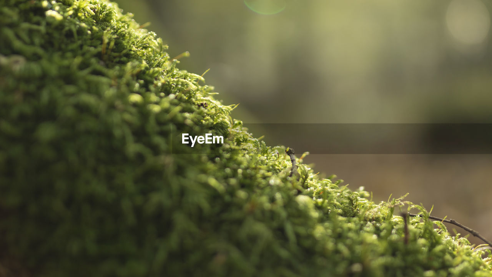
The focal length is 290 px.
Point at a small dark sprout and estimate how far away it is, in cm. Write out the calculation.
Position in the image: (292, 160)
Endpoints: (290, 147), (293, 173)
Size in the image = √((293 − 290)² + (173 − 147)²) = 26 px
Actual size ≈ 1.3 cm
Depth = focal length × actual size / size in the image = 290 × 1.3 / 26 = 14.5 cm
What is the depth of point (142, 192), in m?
0.10
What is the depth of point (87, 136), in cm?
9.8
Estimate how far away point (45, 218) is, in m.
0.09
